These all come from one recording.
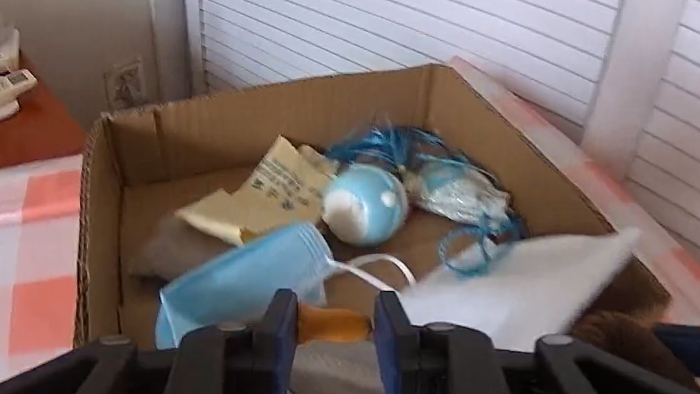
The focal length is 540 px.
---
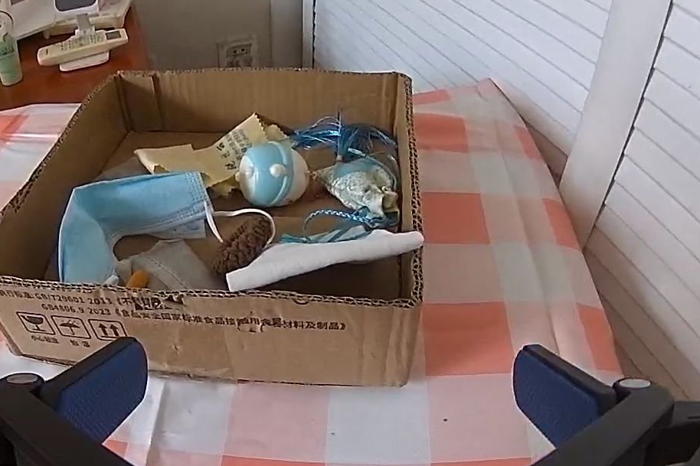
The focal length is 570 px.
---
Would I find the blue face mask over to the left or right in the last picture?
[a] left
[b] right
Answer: a
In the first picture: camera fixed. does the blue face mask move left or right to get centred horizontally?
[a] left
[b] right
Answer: b
